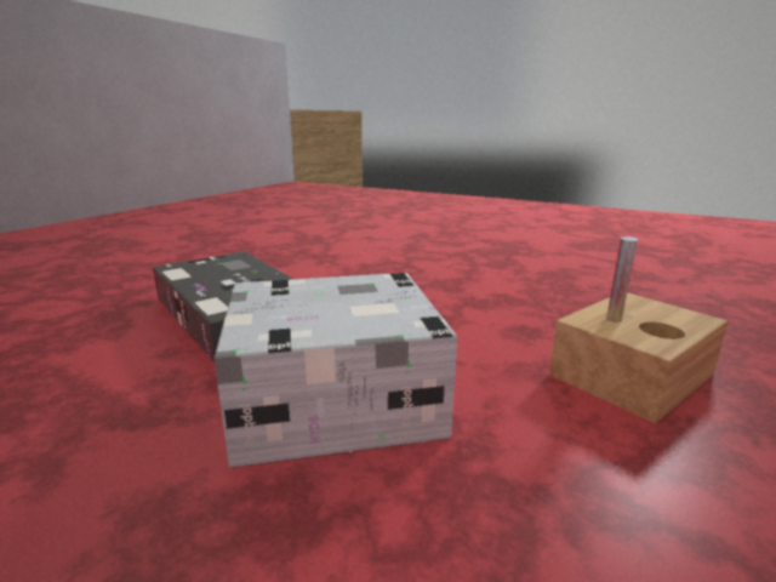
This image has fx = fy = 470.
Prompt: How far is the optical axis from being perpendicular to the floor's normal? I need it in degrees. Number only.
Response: 20

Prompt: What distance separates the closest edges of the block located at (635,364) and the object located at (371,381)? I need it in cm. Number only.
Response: 8

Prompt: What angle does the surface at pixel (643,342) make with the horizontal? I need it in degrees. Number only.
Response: 0

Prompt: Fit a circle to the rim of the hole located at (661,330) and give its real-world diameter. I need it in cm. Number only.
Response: 2

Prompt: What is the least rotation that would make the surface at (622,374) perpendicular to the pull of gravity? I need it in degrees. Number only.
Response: 90

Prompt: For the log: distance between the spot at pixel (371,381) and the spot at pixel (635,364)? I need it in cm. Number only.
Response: 14

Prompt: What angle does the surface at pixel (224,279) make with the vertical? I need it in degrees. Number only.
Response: 90

